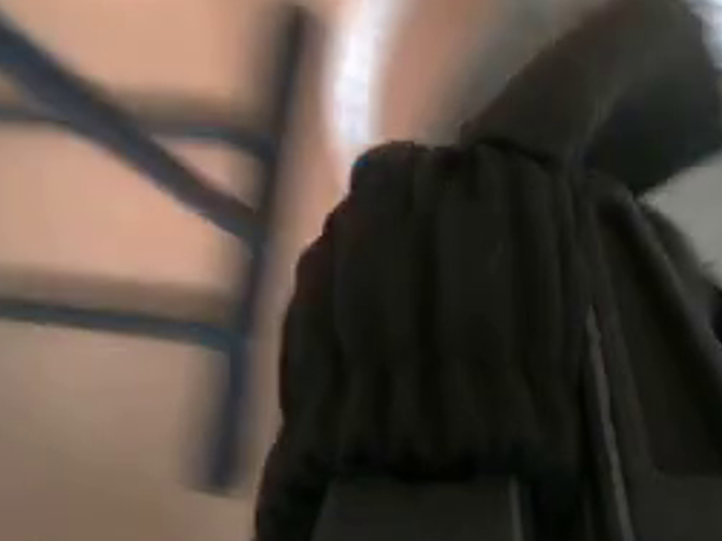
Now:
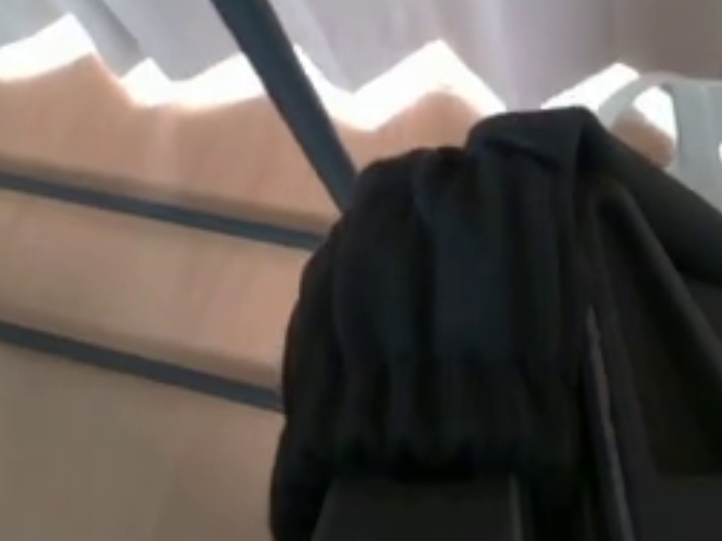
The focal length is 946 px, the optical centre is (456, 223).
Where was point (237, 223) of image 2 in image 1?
out of view
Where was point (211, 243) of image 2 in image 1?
out of view
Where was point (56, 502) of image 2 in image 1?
out of view
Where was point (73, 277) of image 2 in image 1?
out of view
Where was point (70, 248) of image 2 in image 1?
out of view
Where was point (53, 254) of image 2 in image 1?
out of view
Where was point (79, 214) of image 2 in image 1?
out of view
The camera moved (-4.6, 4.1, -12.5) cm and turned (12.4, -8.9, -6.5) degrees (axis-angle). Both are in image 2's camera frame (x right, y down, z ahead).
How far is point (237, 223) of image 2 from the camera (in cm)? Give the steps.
In image 1: out of view, so can't triangulate
Estimated depth ~ 100.1 cm
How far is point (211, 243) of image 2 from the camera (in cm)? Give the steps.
In image 1: out of view, so can't triangulate
Estimated depth ~ 100.4 cm
